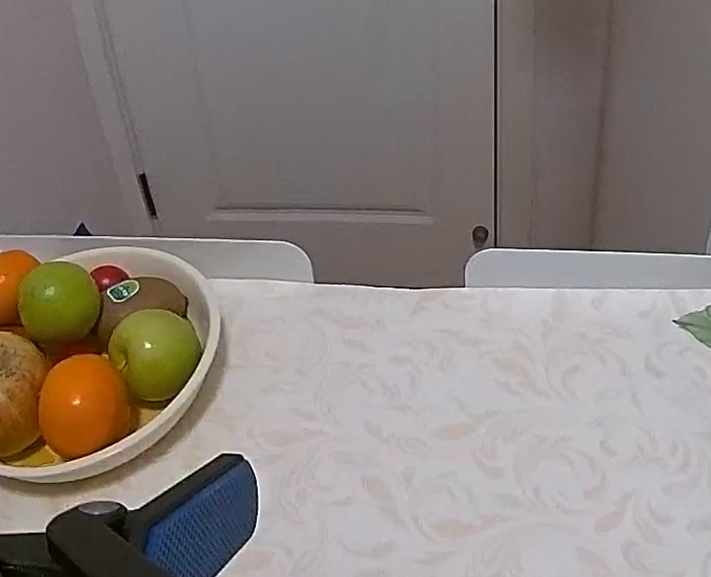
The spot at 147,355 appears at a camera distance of 16.5 in.
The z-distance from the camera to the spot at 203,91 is 56.8 in.
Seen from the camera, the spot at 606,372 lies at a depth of 16.9 in.
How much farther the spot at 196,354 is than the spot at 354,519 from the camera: 2.4 in.
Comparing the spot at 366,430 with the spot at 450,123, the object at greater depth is the spot at 450,123.
